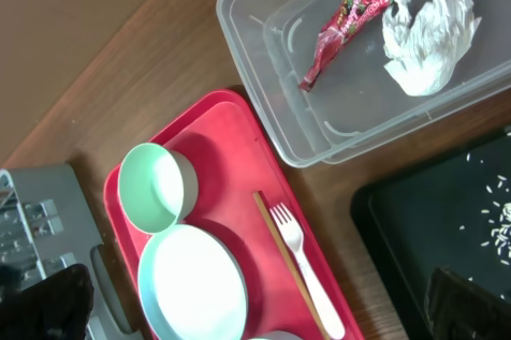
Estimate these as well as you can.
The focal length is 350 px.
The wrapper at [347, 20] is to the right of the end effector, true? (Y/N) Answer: Y
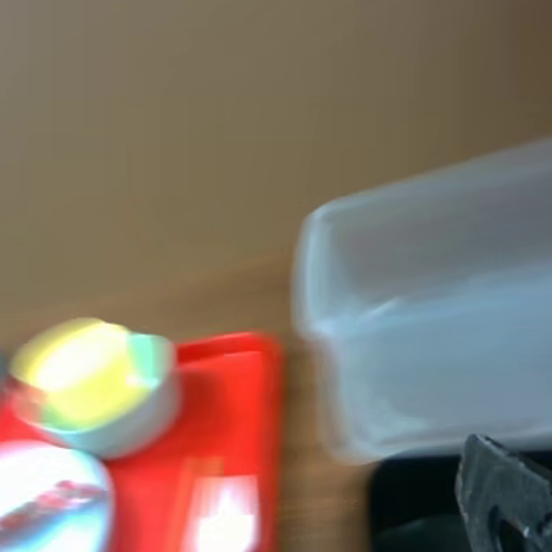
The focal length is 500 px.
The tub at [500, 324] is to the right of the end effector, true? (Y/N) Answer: Y
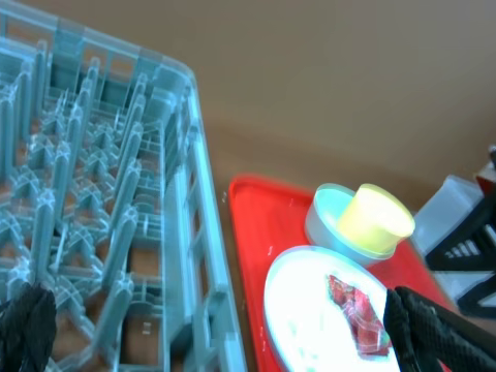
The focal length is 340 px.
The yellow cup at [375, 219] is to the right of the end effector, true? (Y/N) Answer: Y
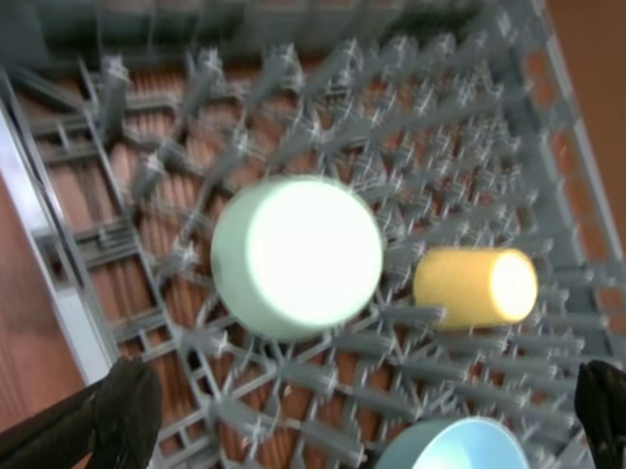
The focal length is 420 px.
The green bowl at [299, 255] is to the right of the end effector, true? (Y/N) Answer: N
